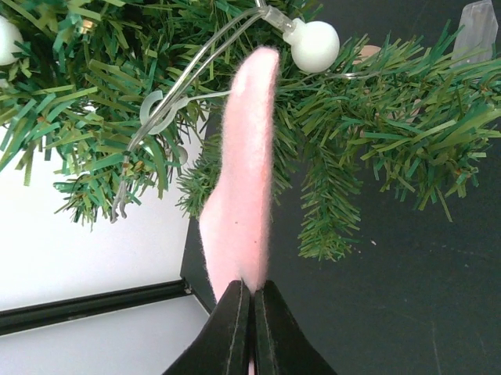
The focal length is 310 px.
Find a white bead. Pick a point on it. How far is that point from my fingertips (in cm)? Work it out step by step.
Where the fingertips would meet: at (254, 295), depth ≈ 9.6 cm
White bead: at (9, 33), depth ≈ 9.5 cm
Ahead = object depth - fingertip depth = 9.5 - 9.6 = -0.1 cm
Right of the fingertips ≈ -7.7 cm
Down from the fingertips ≈ -8.2 cm
Straight-line distance = √(ahead² + right² + down²) = √((-0.1)² + (-7.7)² + (-8.2)²) = 11.2 cm
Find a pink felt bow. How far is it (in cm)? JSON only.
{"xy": [236, 214], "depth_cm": 9.2}
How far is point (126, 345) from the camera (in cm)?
55.1
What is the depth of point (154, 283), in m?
0.696
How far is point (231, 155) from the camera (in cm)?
9.1
